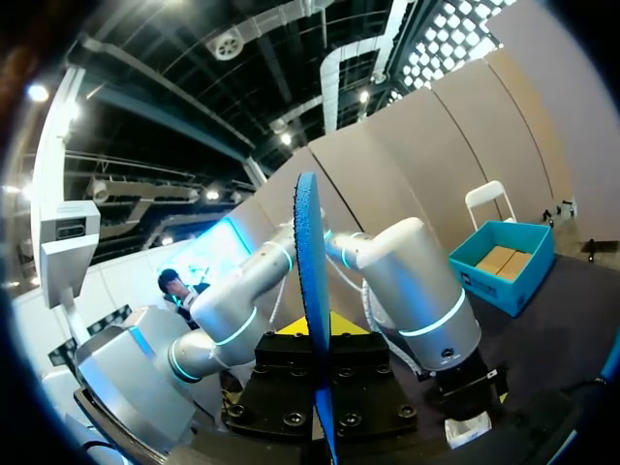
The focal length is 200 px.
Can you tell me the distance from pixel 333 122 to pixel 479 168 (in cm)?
474.9

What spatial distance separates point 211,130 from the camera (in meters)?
3.813

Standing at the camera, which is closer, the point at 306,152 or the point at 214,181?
the point at 306,152

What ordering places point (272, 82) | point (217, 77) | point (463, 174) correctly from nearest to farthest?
point (463, 174) < point (217, 77) < point (272, 82)

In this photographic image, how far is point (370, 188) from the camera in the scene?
67.73 inches

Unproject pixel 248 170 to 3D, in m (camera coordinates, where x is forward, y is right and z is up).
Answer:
(5.493, -2.215, 2.011)

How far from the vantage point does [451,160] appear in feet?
5.153

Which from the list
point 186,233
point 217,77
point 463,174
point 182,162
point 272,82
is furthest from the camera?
point 186,233

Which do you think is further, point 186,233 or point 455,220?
point 186,233

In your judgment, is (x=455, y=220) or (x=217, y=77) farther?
(x=217, y=77)

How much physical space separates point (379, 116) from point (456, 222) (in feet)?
4.208

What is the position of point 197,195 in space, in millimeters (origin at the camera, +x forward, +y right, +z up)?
(4975, -3643, 1240)

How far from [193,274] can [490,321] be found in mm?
2316

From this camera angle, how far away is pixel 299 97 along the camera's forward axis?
4.502 meters

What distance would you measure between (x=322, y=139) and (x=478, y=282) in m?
1.571

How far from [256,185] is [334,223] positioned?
4.663 m

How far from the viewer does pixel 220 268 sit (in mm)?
1874

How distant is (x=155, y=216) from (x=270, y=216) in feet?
16.053

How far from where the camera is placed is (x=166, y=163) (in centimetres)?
360.8

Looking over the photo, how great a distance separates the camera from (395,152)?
5.668ft

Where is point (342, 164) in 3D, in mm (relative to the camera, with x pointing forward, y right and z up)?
(1664, 161, 634)

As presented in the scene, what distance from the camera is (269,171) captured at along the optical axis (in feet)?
19.602

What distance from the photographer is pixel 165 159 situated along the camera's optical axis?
354.6 centimetres
